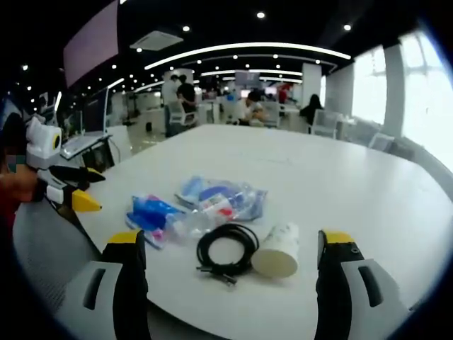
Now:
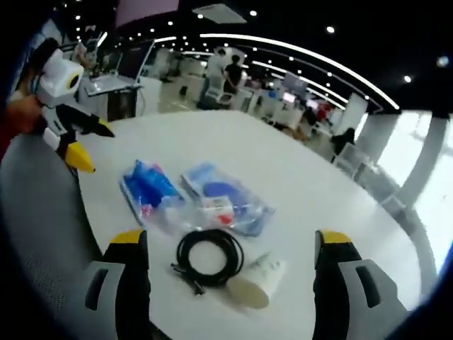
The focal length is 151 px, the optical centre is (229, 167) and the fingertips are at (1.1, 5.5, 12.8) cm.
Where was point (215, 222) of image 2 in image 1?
[218, 217]
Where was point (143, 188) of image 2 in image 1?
[146, 217]
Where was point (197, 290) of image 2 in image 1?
[229, 280]
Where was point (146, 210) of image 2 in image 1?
[158, 235]
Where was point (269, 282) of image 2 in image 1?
[287, 244]
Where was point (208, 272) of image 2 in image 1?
[231, 261]
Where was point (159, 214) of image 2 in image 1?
[169, 232]
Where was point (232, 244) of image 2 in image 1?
[242, 231]
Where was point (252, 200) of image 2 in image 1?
[243, 187]
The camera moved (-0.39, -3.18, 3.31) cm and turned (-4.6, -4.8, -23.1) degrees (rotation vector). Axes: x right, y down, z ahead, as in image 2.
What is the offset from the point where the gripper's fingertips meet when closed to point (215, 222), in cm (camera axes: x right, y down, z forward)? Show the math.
Match in image 1: (218, 217)
Lens distortion: small
With the camera's turn undone = (218, 217) rotated by (4.6, 4.8, 23.1) degrees = (215, 198)
Parallax in y = 198 - 222 = -24 px
Pixels from centre = 198 - 167 = 31 px
Depth = (focal length · move down - pixels from centre · move ahead) / parallax = (151 · (-3.18) - 31 · 3.31) / (-24) = (-480.18 - 102.61) / (-24) = -582.79 / (-24) = 24.3 cm
Right of the camera ≈ -2.4 cm
Down from the camera ≈ 9.3 cm
From the fingertips = (right, down, depth) - fingertips = (-2.4, 9.3, 24.3) - (1.1, 5.5, 12.8) = (-3.5, 3.8, 11.5) cm
Between the fingers? no
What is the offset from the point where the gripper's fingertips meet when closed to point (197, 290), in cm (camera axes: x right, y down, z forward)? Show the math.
Match in image 1: (229, 280)
Lens distortion: too large to triangulate
Estimated depth ≈ 15.6 cm
Right of the camera ≈ -4.5 cm
Down from the camera ≈ 17.3 cm
From the fingertips = (right, down, depth) - fingertips = (-4.5, 17.3, 15.6) - (1.1, 5.5, 12.8) = (-5.6, 11.8, 2.8) cm
Between the fingers? no
